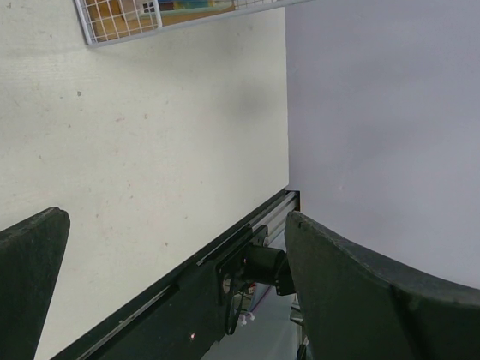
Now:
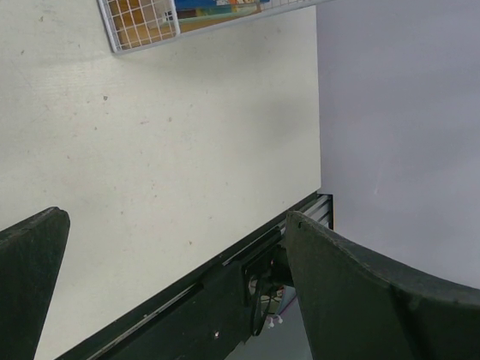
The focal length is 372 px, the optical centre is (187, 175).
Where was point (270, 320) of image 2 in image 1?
[243, 317]
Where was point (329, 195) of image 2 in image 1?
[296, 192]
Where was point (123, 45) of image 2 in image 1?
[99, 38]
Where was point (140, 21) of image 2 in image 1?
[117, 11]
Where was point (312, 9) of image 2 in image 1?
[282, 9]
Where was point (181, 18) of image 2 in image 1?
[161, 10]
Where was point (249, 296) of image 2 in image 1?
[223, 295]
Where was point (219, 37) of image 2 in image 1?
[193, 32]
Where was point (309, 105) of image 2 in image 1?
[278, 103]
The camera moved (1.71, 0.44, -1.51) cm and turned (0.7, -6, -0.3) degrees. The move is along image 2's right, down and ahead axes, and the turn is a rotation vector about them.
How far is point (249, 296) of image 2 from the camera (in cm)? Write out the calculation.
Match in image 1: (223, 295)
Lens distortion: small
With the camera's turn undone = (223, 295) rotated by (-0.7, 6, 0.3) degrees = (262, 302)
Shift in x = 262 - 249 = 13 px
Pixels from centre = 262 - 187 = 75 px
Depth = (focal length * move right - pixels from centre * move ahead) / shift = (372 * 1.71 - 75 * (-1.51)) / 13 = (636.12 - (-113.25)) / 13 = 749.37 / 13 = 57.6 cm
